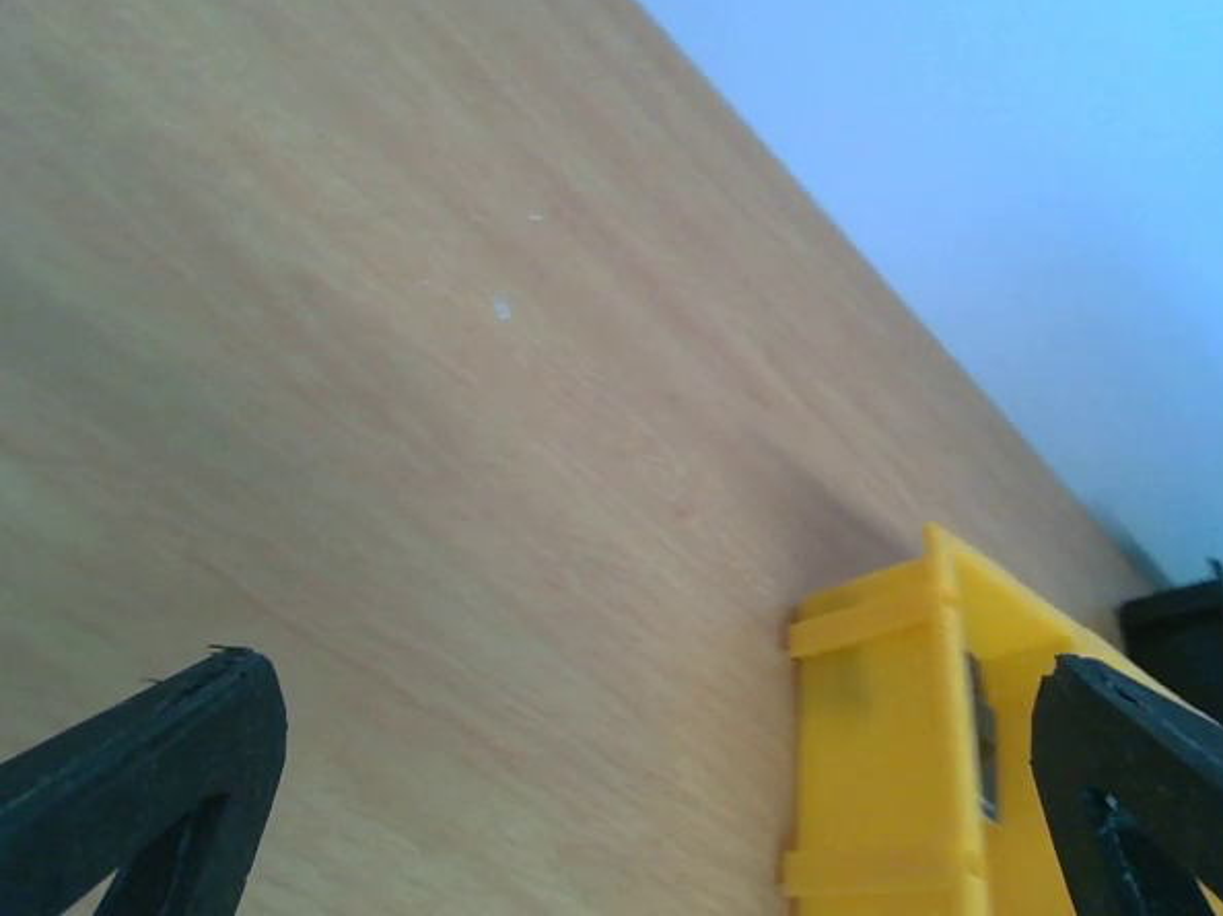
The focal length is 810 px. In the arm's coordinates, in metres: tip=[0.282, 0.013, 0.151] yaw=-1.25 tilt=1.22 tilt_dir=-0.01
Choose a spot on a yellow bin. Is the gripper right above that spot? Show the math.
Yellow bin: at (894, 832)
Spot straight below the gripper: (228, 840)
Offset right in the picture ~ 0.190 m
Offset up in the picture ~ 0.019 m
Picture right, in the arm's axes = (cos(yaw), sin(yaw)) = (cos(-1.25), sin(-1.25)) = (0.315, -0.949)
Picture up, in the arm's axes = (-sin(yaw), cos(yaw)) = (0.949, 0.315)
Move = offset right * picture right + offset up * picture up = 0.190 * (0.315, -0.949) + 0.019 * (0.949, 0.315) = (0.078, -0.174) m
New position = tip + move = (0.282, 0.013) + (0.078, -0.174) = (0.360, -0.161) m
Length of the move = sqrt(0.078**2 + (-0.174)**2) = 0.191 m
Lined up (within 0.02 m)? 0.191 >= 0.02, so no
